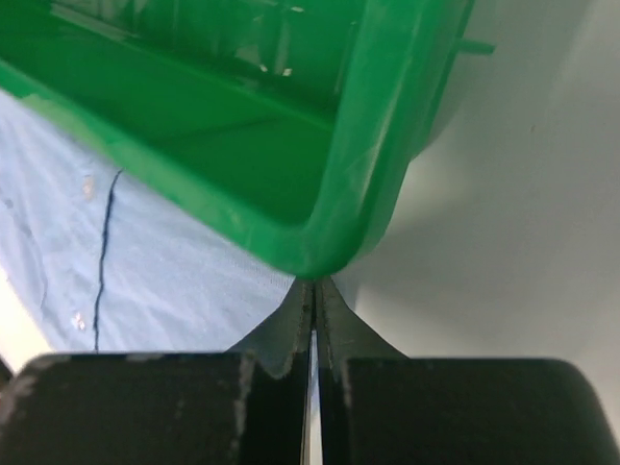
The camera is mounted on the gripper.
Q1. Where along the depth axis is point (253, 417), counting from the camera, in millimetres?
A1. 36 millimetres.

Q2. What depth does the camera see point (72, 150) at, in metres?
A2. 0.28 metres.

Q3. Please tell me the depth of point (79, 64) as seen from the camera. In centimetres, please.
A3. 16 centimetres.

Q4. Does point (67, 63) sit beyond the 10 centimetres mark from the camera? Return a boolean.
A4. True

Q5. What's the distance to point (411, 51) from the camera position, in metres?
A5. 0.07 metres.

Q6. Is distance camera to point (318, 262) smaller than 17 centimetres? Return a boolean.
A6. True

